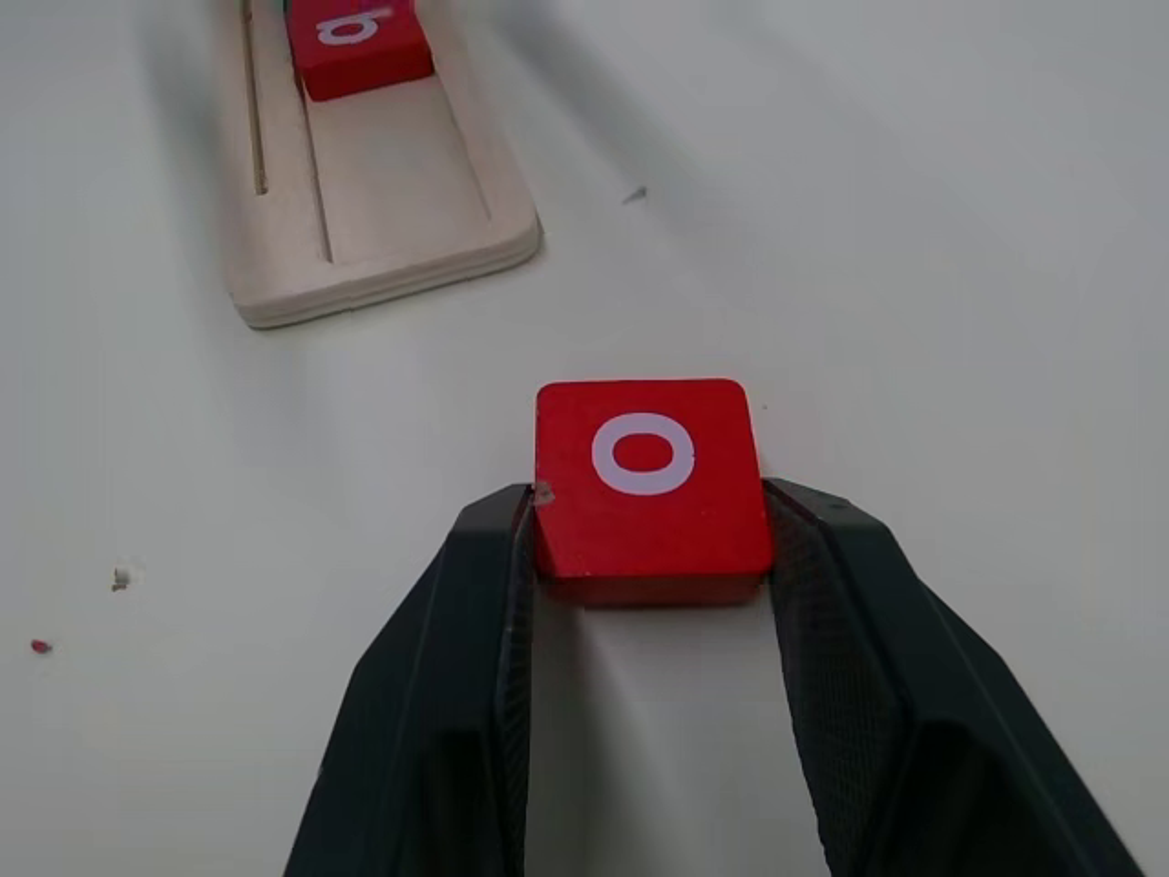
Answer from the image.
Write the position of the red tile relative to the camera as x, y, z, in centimeters, using the axes x right, y down, z forward. -> 1.0, 0.9, 9.5
